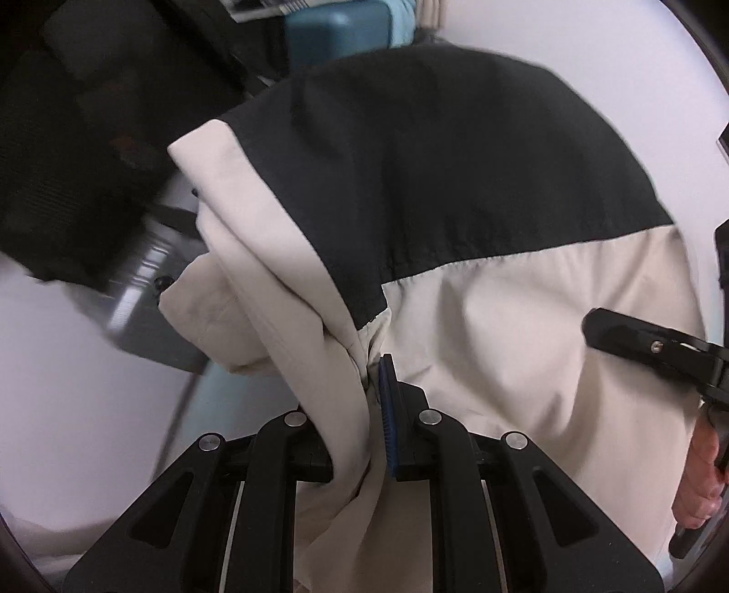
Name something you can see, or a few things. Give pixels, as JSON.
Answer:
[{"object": "teal box", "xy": [337, 27]}]

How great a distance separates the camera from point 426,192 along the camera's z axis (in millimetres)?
105

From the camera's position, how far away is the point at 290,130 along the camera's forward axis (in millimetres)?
92

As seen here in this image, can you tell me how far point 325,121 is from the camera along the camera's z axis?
93mm

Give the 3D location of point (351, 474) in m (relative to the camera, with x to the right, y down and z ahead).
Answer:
(-0.003, 0.055, 0.077)

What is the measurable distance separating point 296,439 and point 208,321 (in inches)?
2.01

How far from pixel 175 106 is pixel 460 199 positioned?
28.6 cm

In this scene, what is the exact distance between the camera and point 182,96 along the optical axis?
18.3 cm

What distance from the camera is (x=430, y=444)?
0.068 meters

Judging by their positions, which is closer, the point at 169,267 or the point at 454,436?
the point at 454,436

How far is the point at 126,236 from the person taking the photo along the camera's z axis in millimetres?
204

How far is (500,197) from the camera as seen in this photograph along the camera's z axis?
103 millimetres

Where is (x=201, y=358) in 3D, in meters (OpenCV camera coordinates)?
(-0.231, 0.084, 0.350)

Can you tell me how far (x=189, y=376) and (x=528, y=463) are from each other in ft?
1.441

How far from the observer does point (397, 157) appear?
0.328ft

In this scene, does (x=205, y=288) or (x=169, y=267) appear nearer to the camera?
(x=205, y=288)

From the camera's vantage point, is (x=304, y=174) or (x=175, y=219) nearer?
(x=304, y=174)

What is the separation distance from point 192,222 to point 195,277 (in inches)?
8.72
